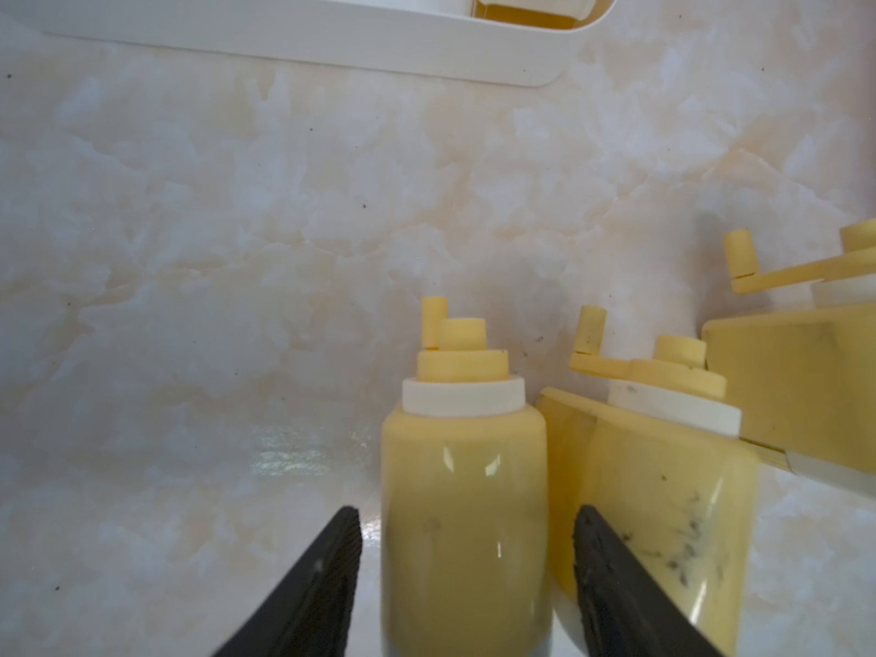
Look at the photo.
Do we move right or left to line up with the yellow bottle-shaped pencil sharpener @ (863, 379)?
Right
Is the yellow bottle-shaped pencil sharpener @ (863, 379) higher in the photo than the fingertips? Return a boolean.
True
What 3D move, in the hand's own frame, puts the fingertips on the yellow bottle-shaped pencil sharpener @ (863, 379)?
11.9 cm right / 2.3 cm up / 2.9 cm forward
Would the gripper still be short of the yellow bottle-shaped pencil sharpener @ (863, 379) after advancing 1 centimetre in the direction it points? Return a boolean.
True
